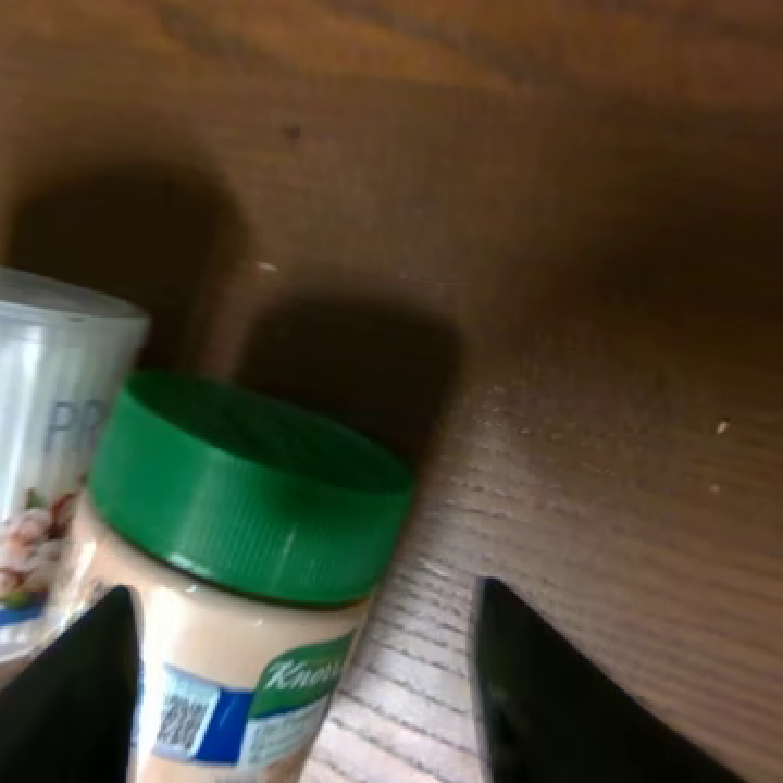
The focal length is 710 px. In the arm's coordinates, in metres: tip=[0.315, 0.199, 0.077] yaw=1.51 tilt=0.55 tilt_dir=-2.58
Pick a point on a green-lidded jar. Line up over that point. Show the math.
Green-lidded jar: at (240, 518)
Going straight down, the gripper lands at: (366, 578)
Error right in the image ≈ -0.018 m
Error up in the image ≈ 0.013 m
Image right, in the arm's axes = (cos(yaw), sin(yaw)) = (cos(1.51), sin(1.51)) = (0.061, 0.998)
Image up, in the arm's axes = (-sin(yaw), cos(yaw)) = (-0.998, 0.061)
Move = error right · image right + error up · image up = -0.018 · (0.061, 0.998) + 0.013 · (-0.998, 0.061) = (-0.014, -0.017) m
Target = tip + move = (0.315, 0.199) + (-0.014, -0.017) = (0.301, 0.182) m
Distance to move = √((-0.014)² + (-0.017)²) = 0.022 m
Lined up before moving (within 0.02 m)? 0.022 ≥ 0.02, so no
